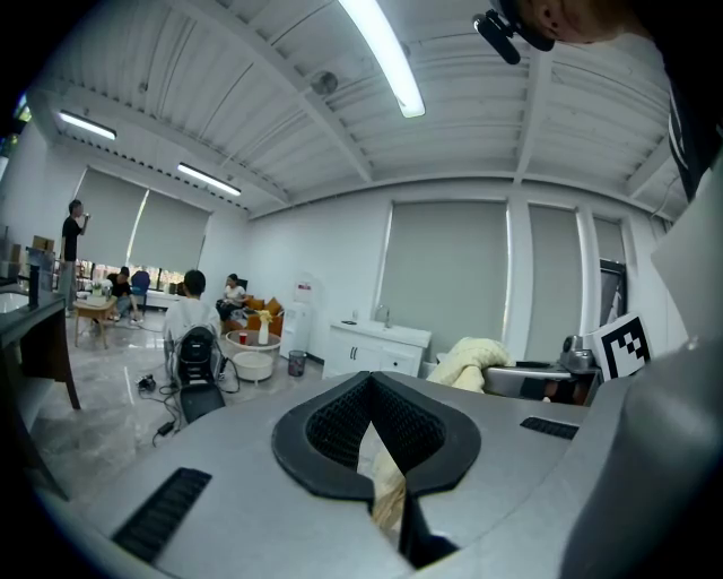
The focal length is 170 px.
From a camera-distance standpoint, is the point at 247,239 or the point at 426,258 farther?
the point at 247,239

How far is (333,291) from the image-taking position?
7.925ft

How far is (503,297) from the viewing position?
1585 millimetres

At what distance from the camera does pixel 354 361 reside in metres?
1.59

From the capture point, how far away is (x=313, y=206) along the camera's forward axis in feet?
9.44

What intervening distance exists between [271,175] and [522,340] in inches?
165.85

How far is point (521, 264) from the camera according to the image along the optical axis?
4.861ft

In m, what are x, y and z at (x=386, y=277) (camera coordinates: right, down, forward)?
(0.270, -0.147, 2.204)

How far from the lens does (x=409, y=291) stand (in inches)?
80.76

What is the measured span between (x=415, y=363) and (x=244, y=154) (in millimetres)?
3468

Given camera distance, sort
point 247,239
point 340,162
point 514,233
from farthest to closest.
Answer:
point 247,239, point 340,162, point 514,233

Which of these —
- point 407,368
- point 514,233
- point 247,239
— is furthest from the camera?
point 247,239

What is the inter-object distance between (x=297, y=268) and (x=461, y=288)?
250.0cm

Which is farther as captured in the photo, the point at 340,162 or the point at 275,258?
the point at 275,258

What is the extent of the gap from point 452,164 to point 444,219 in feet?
2.30

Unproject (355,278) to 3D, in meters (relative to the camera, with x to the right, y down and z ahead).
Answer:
(-0.148, -0.138, 2.298)

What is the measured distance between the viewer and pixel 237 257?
3688 mm

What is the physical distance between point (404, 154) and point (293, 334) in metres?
2.75

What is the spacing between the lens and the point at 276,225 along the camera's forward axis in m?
3.31

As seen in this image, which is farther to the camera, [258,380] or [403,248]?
[403,248]

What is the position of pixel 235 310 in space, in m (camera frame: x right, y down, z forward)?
(-2.189, 0.361, 2.444)

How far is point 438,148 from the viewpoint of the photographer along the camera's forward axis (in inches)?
60.60

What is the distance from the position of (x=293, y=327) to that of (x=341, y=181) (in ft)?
7.59
